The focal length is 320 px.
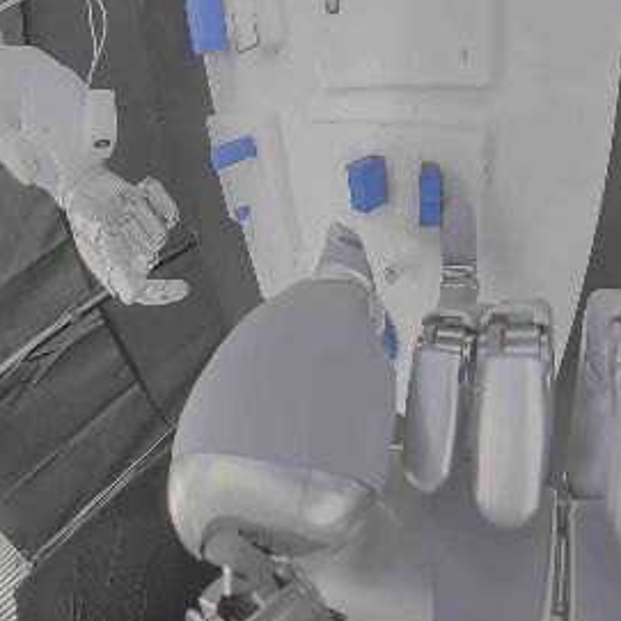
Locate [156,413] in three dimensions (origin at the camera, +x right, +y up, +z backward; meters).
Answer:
(-0.642, -0.340, -1.214)

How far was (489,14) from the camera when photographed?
8.0 cm

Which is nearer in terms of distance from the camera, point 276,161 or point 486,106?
point 486,106

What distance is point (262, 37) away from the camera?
184 millimetres

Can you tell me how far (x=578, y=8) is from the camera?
56mm

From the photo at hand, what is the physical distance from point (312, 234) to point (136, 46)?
39.71 inches

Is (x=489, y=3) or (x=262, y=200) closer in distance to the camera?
(x=489, y=3)

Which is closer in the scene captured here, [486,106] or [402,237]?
[486,106]

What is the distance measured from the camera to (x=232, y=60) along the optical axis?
0.865 feet

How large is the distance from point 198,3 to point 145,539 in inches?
45.65

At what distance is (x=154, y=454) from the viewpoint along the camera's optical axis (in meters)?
1.149

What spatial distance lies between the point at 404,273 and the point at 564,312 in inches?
3.73

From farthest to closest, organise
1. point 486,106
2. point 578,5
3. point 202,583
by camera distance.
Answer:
point 202,583 > point 486,106 > point 578,5

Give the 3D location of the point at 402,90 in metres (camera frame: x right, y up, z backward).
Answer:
(0.042, 0.089, -0.134)

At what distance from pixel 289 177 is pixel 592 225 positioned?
0.740 feet

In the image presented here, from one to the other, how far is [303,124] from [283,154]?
40mm

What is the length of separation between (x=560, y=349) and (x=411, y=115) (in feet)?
0.403

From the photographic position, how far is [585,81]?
66 mm

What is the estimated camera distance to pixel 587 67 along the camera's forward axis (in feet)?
0.206

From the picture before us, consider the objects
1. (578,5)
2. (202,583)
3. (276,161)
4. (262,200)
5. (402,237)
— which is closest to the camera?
(578,5)

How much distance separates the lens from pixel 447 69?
0.339ft

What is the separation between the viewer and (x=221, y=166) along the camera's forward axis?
25.2 centimetres

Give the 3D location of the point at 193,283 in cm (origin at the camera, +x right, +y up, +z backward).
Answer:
(-46.1, 7.9, -119.7)
